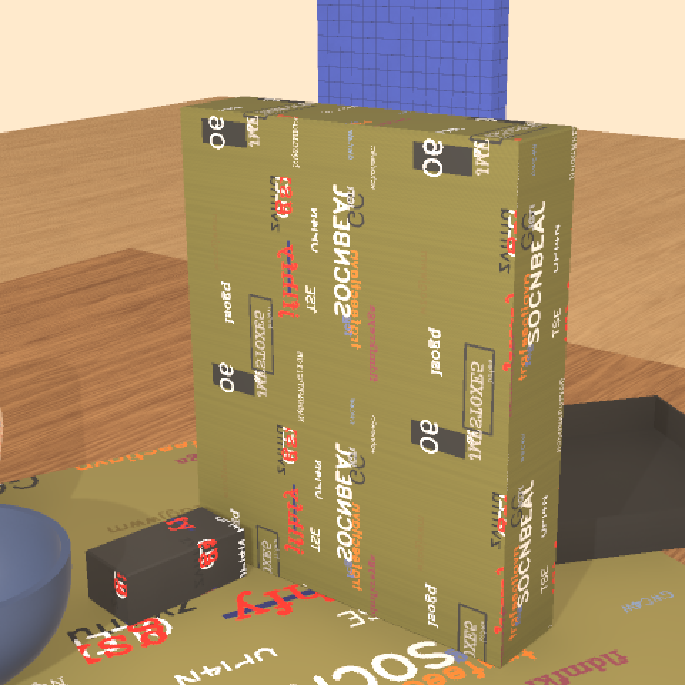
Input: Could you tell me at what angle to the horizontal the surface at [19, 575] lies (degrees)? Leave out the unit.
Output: 64
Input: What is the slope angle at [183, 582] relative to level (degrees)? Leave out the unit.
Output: 90
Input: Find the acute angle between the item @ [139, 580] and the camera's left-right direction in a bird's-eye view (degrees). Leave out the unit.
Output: 43
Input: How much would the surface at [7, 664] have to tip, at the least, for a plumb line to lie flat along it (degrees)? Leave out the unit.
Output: 27
